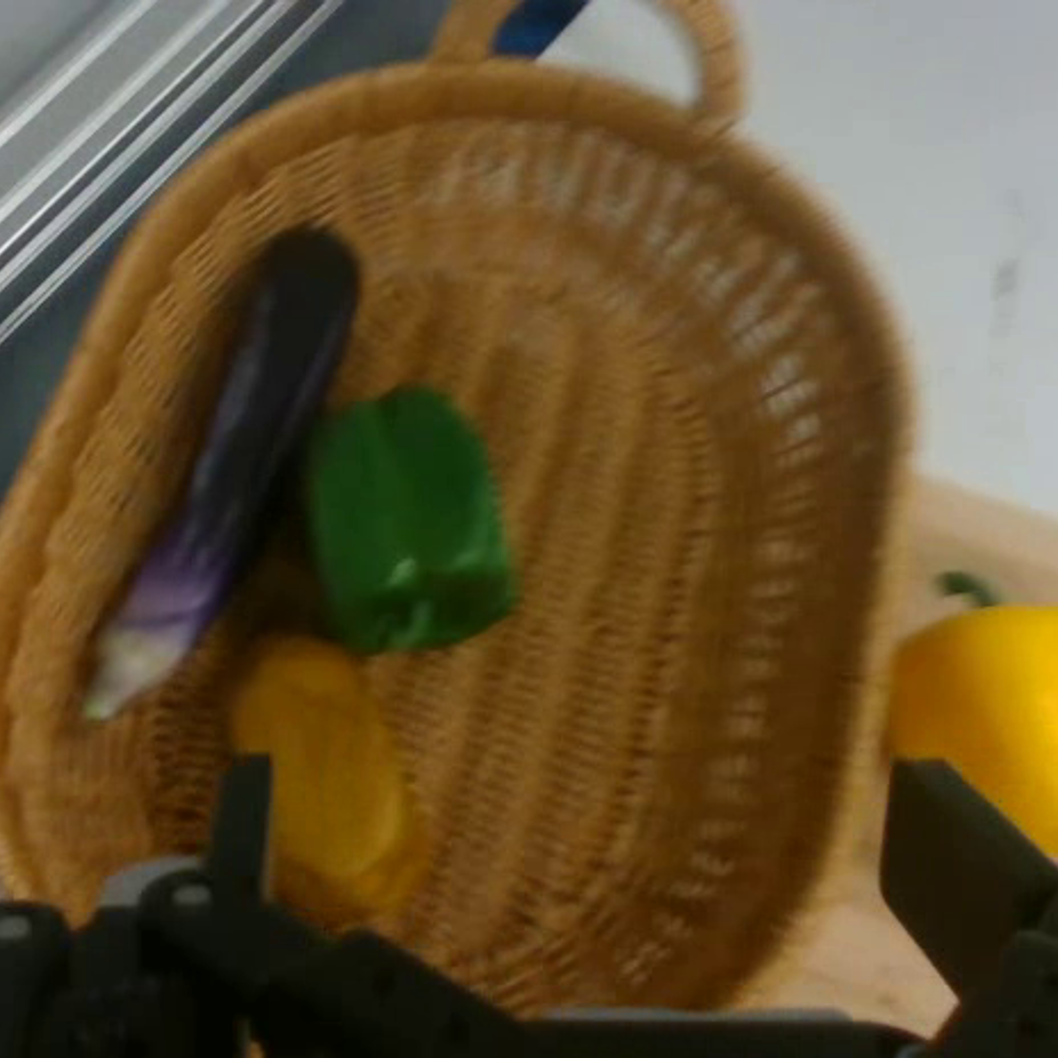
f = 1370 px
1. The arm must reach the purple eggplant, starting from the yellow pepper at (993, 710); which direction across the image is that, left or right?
left
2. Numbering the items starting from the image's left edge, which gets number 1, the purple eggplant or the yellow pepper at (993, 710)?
the purple eggplant
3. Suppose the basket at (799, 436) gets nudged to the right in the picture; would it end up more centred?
no
